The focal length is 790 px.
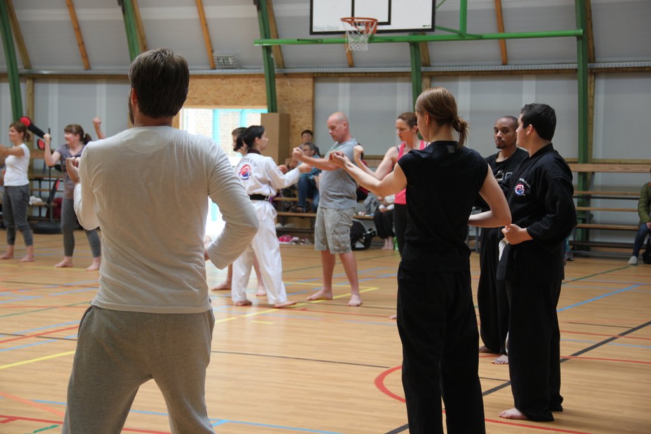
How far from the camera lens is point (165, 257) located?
2.18 m

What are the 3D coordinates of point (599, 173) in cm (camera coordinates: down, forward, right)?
(-76, 1374, 475)

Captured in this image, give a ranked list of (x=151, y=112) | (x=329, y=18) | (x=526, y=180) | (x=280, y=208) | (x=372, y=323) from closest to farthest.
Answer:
(x=151, y=112) → (x=526, y=180) → (x=372, y=323) → (x=329, y=18) → (x=280, y=208)

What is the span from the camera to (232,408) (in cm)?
397

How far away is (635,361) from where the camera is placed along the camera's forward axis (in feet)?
17.4

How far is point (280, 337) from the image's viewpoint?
19.5 ft

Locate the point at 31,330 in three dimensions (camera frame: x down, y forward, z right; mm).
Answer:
(860, 6035, -2234)

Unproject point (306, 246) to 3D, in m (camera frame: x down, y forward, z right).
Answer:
(0.53, 14.45, -0.35)

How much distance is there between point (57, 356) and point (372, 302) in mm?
3495

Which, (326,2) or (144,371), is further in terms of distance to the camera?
(326,2)

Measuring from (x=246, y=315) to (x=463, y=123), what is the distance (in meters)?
4.10

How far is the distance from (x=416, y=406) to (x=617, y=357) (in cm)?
296

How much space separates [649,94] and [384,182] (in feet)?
38.3

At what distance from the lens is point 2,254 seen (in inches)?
454

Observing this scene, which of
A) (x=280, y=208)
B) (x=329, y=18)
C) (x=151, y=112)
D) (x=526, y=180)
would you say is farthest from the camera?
(x=280, y=208)

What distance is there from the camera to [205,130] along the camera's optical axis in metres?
19.3

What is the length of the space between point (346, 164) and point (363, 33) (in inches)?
380

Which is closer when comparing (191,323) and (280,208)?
(191,323)

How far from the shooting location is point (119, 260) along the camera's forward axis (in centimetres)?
220

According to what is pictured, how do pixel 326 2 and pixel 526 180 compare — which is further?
pixel 326 2

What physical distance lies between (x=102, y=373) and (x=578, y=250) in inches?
496

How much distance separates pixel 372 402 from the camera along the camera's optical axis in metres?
4.16

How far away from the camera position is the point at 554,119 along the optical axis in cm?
409
